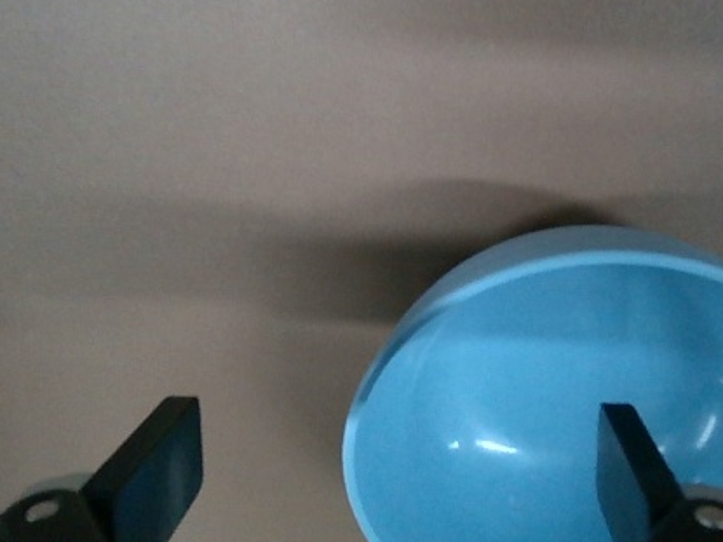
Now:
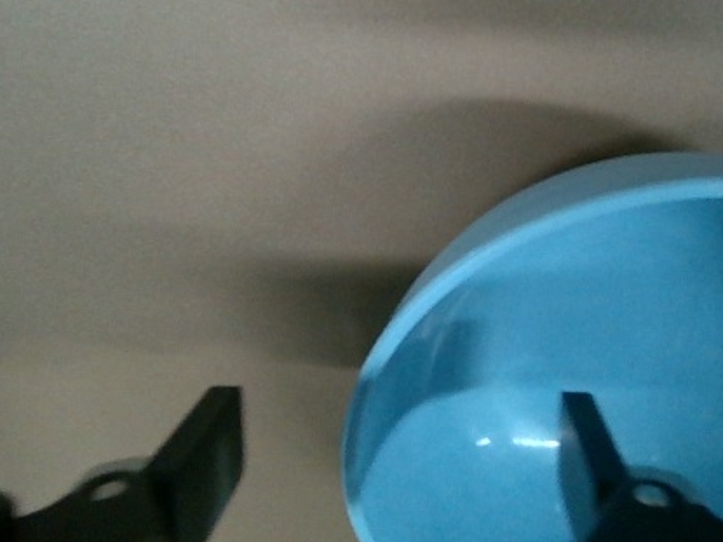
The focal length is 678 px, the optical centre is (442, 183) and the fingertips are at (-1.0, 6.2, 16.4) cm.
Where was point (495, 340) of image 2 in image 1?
[467, 363]
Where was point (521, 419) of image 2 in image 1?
[488, 428]
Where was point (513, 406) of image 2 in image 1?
[481, 418]
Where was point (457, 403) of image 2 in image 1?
[434, 413]
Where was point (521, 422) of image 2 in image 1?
[488, 431]
